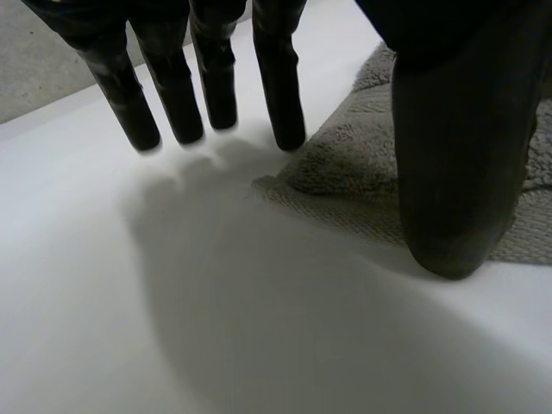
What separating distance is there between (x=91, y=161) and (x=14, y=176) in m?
0.09

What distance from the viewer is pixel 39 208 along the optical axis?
0.28 meters

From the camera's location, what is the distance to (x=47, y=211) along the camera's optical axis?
10.88 inches

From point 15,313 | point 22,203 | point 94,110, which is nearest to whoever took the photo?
point 15,313

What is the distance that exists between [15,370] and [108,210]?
12.1cm

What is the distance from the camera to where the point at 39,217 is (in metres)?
0.27

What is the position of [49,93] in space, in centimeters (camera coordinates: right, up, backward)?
(-33.4, 17.1, -49.3)

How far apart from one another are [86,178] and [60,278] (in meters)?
0.12

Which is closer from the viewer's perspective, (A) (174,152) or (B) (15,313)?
(B) (15,313)

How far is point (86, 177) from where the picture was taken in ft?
1.00

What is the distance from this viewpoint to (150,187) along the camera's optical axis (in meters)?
0.28

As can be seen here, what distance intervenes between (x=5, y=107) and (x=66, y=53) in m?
0.12

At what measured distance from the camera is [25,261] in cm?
23.6

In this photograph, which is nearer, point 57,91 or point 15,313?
point 15,313

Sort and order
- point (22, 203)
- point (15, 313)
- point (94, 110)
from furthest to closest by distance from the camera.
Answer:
point (94, 110) > point (22, 203) > point (15, 313)

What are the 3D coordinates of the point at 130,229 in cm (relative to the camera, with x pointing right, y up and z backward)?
(-10.5, -1.4, -24.1)

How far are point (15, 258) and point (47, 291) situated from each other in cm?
5.2

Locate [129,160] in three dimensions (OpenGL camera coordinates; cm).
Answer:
(-13.7, 4.6, -31.4)

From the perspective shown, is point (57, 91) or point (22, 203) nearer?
point (22, 203)

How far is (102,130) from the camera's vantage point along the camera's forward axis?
0.37 metres

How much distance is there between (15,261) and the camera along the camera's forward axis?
0.24 m

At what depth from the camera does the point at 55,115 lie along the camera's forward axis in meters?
0.45

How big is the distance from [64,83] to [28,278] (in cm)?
39.1
